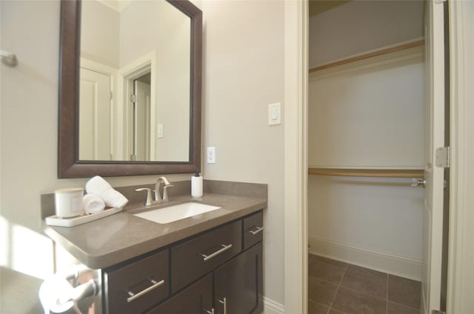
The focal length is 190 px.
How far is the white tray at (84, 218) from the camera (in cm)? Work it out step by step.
Edge pixels: (44, 220), (122, 210)
True span ~ 29.9 cm
Span in the image = sqrt((122 - 44)**2 + (220 - 210)**2) = 79 px
Distance from the camera = focal length * true span / span in the image = 190 * 29.9 / 79 = 71.9 cm
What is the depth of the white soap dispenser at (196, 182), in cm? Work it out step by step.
Edge pixels: (197, 169), (197, 198)
True span ~ 19.1 cm
Span in the image = 198 - 169 = 29 px
Distance from the camera = focal length * true span / span in the image = 190 * 19.1 / 29 = 125.1 cm
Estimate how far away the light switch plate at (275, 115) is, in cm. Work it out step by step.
Edge pixels: (274, 103), (274, 125)
True span ~ 13.6 cm
Span in the image = 125 - 103 = 22 px
Distance from the camera = focal length * true span / span in the image = 190 * 13.6 / 22 = 117.5 cm
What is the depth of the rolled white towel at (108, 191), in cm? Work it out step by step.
Edge pixels: (87, 181), (126, 205)
True span ~ 21.2 cm
Span in the image = sqrt((126 - 87)**2 + (205 - 181)**2) = 46 px
Distance from the camera = focal length * true span / span in the image = 190 * 21.2 / 46 = 87.6 cm
